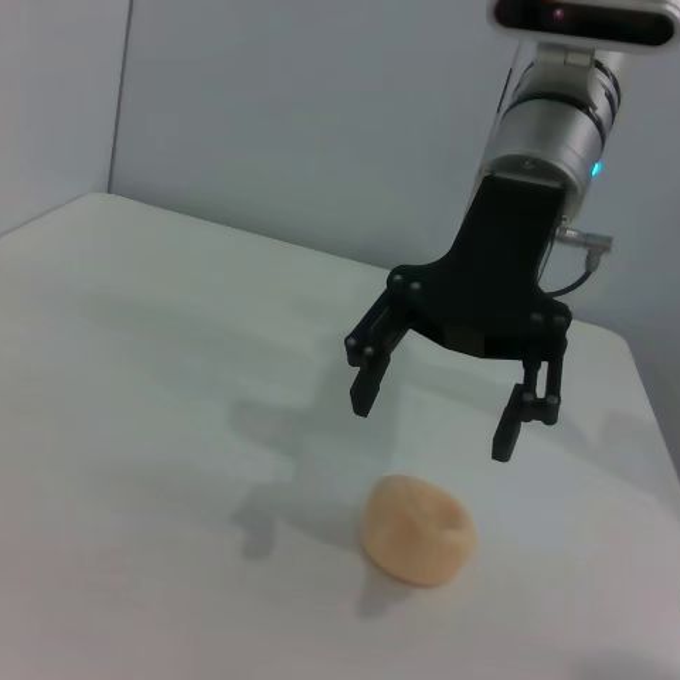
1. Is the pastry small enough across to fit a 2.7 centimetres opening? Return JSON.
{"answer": false}
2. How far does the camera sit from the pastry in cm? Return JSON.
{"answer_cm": 45.2}
